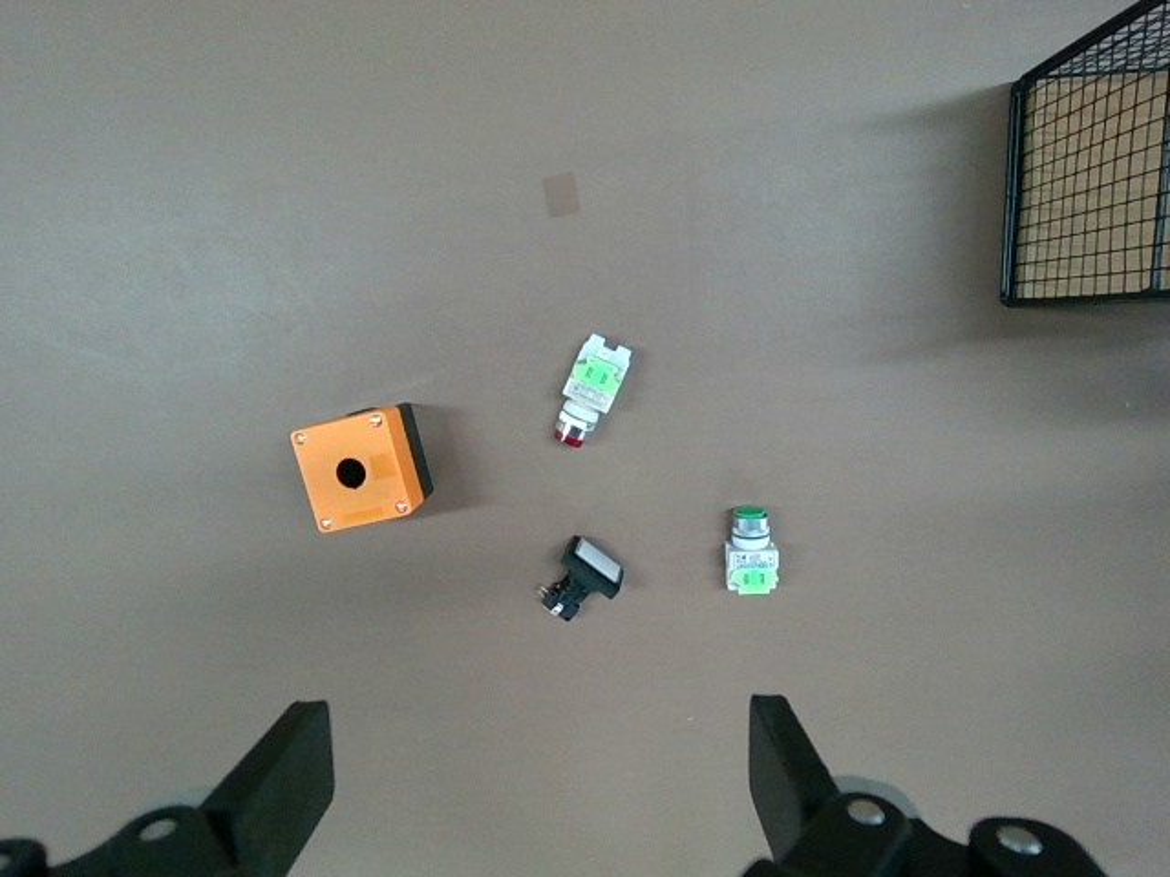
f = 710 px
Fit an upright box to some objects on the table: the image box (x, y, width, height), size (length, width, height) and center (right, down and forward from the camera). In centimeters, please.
1. orange box: [291, 404, 142, 130], [8.0, 7.7, 6.3], [-16.0, 1.8, 53.3] cm

